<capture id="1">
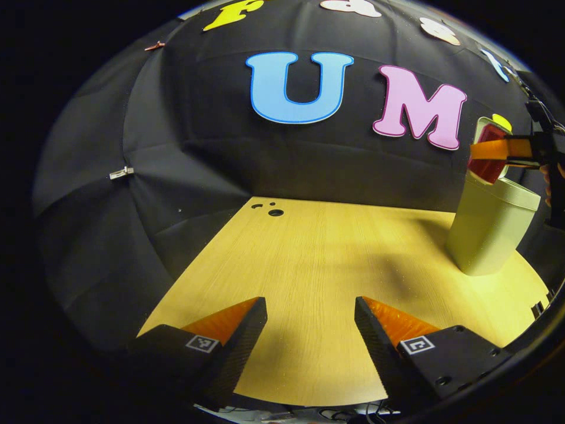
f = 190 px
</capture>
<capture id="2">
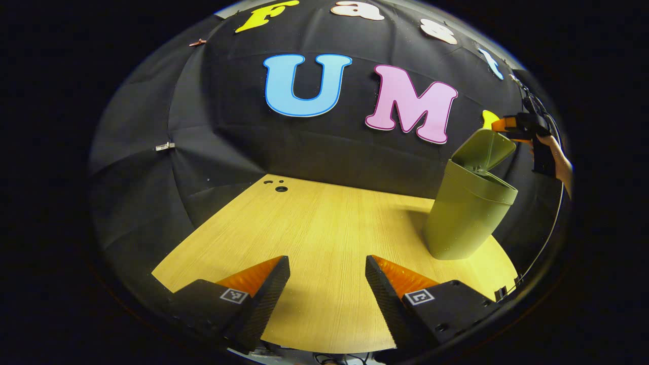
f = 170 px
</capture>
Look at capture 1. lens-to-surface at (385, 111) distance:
0.452 m
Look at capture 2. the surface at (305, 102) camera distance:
0.519 m
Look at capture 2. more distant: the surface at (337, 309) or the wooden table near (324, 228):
the wooden table near (324, 228)
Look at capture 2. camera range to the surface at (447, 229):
0.321 m
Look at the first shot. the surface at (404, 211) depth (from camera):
0.678 m
